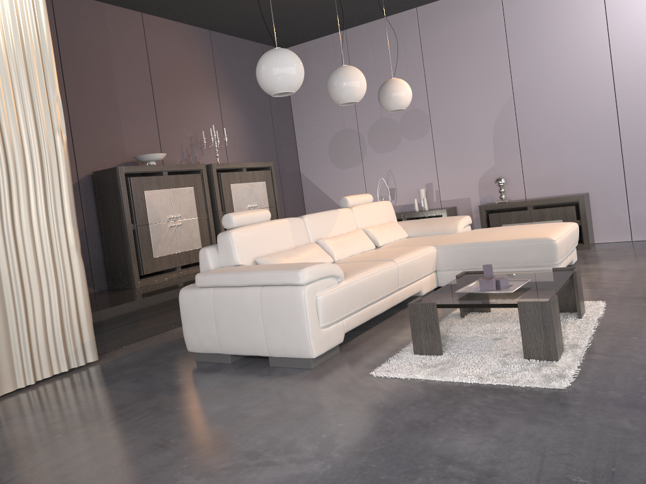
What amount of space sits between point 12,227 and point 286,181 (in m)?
4.56

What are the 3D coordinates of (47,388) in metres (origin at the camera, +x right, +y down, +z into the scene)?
(-1.58, 1.00, 3.20)

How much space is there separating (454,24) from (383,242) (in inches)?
127

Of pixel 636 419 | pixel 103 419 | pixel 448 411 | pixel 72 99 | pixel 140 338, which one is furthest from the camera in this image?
pixel 72 99

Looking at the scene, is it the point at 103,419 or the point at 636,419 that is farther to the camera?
the point at 103,419

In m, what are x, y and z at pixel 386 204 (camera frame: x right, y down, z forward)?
(0.60, -0.09, 5.28)

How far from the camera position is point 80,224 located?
493 cm

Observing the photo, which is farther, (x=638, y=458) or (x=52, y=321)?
(x=52, y=321)

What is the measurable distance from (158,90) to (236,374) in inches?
149

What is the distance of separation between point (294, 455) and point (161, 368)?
1.61 meters

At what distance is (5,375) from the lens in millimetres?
3159

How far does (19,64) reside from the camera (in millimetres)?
3396

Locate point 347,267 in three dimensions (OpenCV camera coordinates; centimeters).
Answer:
(16, 35, 364)

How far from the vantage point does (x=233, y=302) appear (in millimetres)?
3106

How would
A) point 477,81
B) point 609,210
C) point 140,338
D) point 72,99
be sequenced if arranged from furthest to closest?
point 477,81 > point 609,210 > point 72,99 > point 140,338

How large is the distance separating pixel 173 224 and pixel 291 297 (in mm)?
2682

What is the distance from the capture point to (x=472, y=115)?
653 cm

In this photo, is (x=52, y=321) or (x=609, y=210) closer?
(x=52, y=321)

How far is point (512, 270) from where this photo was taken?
4080mm

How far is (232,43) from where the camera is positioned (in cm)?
691

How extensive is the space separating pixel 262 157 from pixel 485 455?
5.78 meters

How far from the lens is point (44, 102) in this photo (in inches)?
138

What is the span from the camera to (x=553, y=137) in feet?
20.0
